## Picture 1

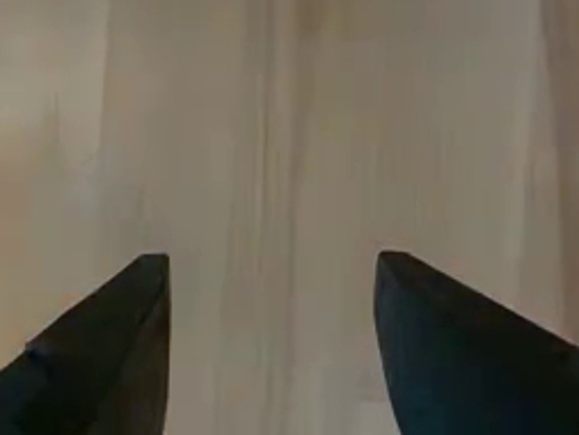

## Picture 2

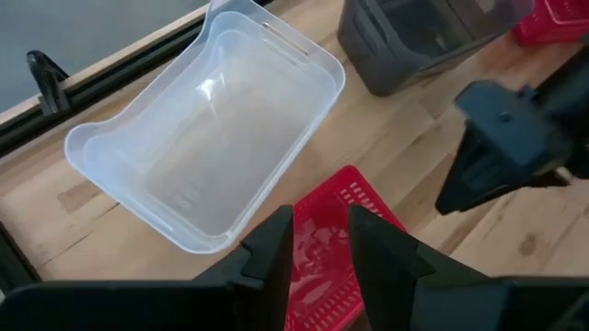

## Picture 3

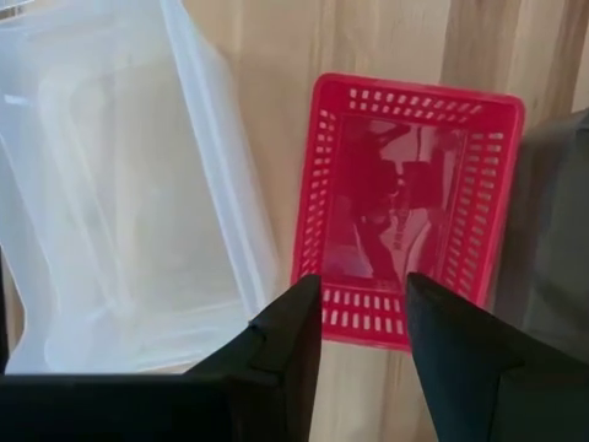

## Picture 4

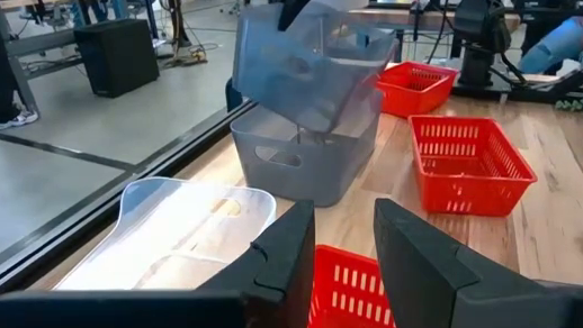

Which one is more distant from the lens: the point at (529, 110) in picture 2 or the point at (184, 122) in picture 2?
the point at (184, 122) in picture 2
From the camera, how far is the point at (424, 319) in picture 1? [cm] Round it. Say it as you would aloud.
nine centimetres
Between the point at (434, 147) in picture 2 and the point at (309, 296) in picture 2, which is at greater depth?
the point at (434, 147) in picture 2
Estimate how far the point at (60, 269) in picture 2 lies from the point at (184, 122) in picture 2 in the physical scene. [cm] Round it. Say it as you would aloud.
twenty centimetres
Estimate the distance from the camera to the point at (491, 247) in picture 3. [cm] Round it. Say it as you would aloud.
twenty-one centimetres
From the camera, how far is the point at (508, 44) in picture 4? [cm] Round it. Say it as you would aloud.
sixty-two centimetres
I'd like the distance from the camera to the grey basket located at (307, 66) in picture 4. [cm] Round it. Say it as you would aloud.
thirty-four centimetres
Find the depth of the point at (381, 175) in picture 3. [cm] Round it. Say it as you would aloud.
twenty-seven centimetres
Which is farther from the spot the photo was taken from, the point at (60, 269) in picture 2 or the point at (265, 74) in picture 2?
the point at (265, 74) in picture 2
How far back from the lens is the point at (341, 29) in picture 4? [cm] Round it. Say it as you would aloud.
forty-four centimetres
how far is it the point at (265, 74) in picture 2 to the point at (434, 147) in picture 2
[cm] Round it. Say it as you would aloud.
twenty-four centimetres
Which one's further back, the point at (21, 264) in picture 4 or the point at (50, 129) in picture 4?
the point at (50, 129) in picture 4
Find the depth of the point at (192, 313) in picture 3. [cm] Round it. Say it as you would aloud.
thirty-one centimetres
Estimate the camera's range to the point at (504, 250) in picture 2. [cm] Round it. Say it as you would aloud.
thirty-seven centimetres
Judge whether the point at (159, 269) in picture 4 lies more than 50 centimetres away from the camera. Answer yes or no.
no
